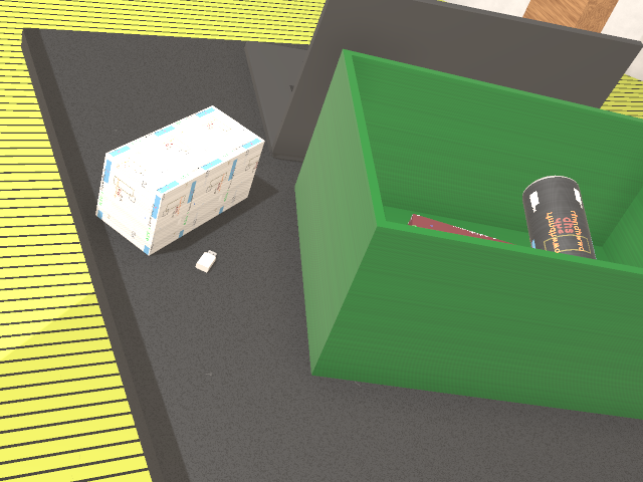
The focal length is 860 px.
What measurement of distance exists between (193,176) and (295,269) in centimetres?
13.7

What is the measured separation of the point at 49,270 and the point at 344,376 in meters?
1.28

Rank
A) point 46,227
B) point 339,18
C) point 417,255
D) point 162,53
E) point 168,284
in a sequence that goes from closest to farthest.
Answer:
point 417,255
point 168,284
point 339,18
point 162,53
point 46,227

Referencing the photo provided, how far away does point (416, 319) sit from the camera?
696 mm

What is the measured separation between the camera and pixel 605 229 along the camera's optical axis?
0.99m

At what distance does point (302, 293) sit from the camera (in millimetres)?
804

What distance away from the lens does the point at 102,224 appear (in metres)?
0.80

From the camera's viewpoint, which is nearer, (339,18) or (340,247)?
(340,247)

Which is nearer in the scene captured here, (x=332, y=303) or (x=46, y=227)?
(x=332, y=303)

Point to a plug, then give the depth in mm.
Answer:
[206,261], 789 mm

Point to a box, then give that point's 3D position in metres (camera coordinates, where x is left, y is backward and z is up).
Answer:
(177, 178), at (0.126, -0.757, 0.055)

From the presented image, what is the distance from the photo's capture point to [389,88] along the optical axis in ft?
2.77

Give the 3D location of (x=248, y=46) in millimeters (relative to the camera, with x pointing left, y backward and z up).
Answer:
(93, -1101, 248)

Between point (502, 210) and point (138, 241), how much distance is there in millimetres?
410

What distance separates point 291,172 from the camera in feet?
3.10

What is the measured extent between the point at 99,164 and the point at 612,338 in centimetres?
50.9

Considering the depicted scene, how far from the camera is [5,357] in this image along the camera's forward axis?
1.66m

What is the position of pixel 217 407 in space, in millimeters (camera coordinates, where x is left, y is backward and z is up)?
(82, -678, -130)

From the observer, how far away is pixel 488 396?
770 mm
